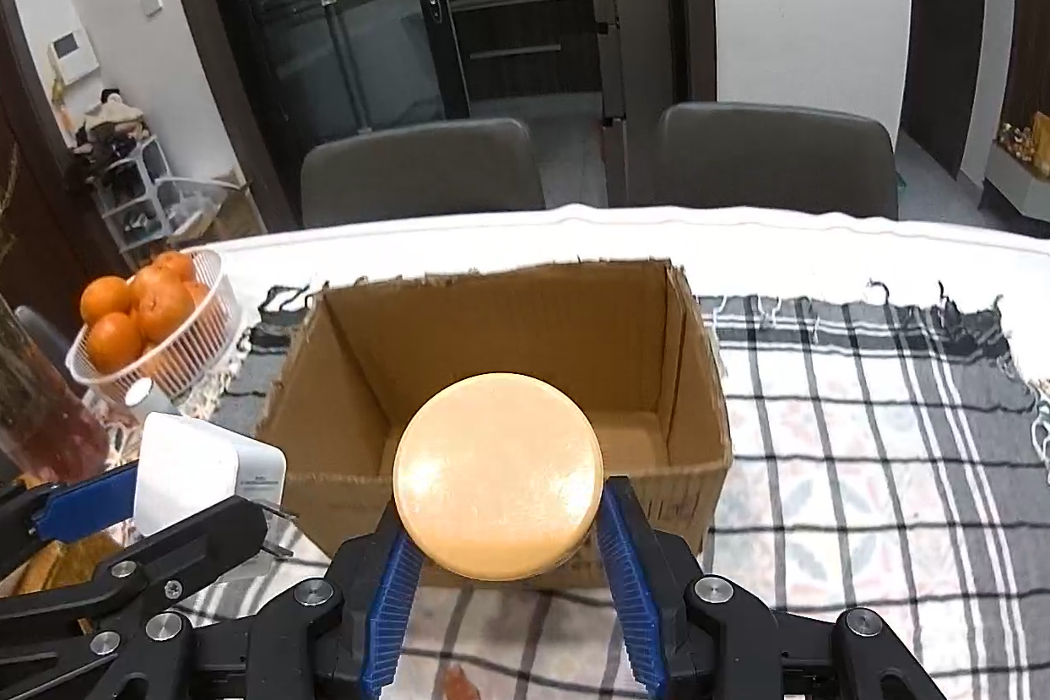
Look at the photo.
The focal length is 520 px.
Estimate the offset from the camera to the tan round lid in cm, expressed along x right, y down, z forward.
(-0.2, 2.1, 9.3)
